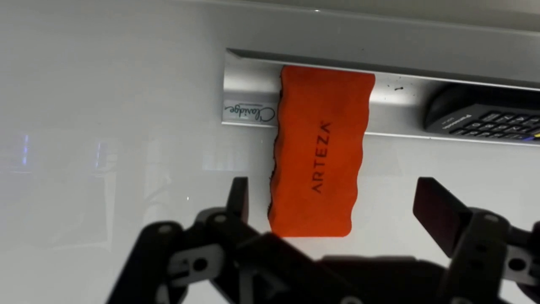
[INFO] width of the orange eraser located at x=318, y=152 in scene: 0.055 meters
[INFO] est. distance the whiteboard located at x=85, y=85 to the orange eraser located at x=318, y=152: 0.168 meters
[INFO] the orange eraser located at x=318, y=152 overall length: 0.106 meters
